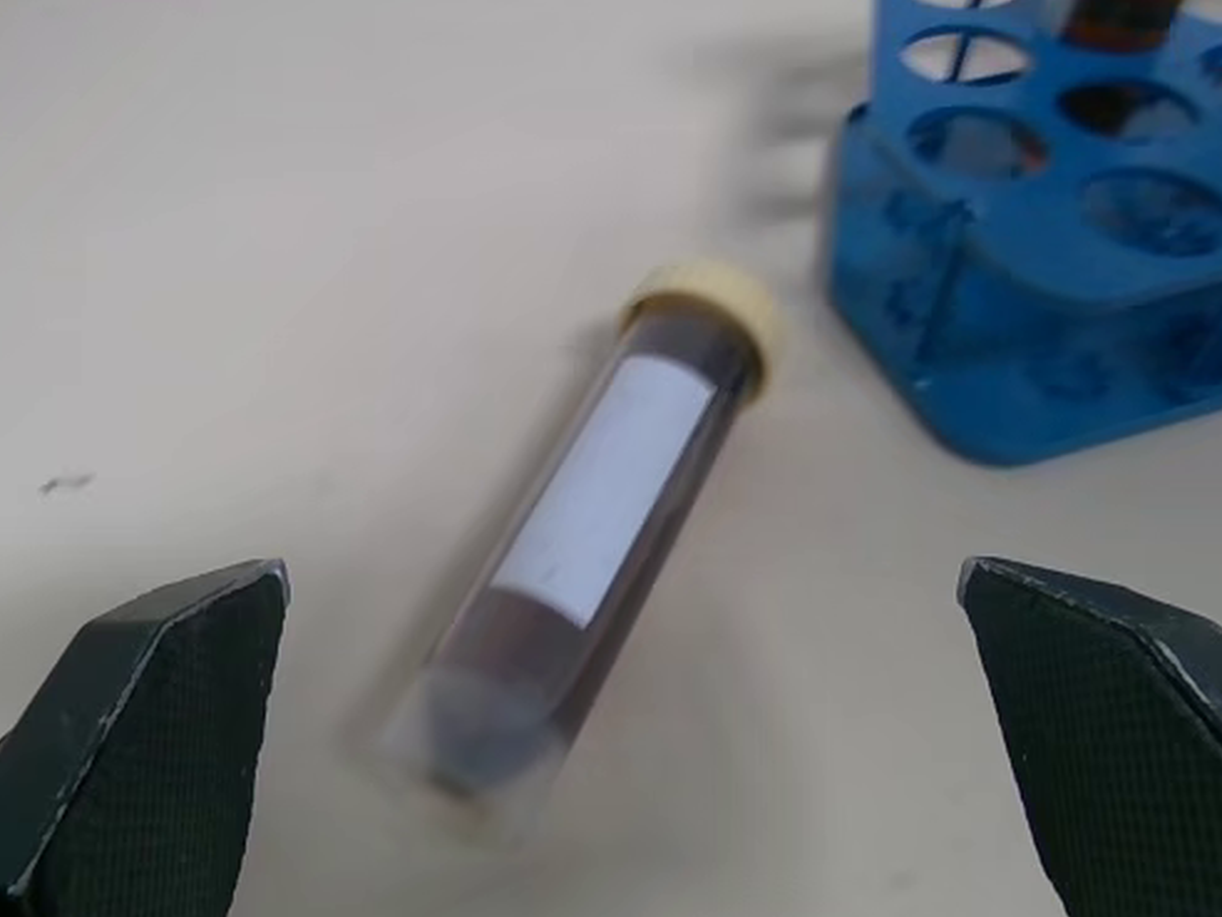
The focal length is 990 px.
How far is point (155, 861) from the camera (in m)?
0.07
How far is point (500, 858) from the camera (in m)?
0.15
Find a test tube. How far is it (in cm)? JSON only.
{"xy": [480, 734], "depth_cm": 14.3}
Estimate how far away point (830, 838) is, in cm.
14.1
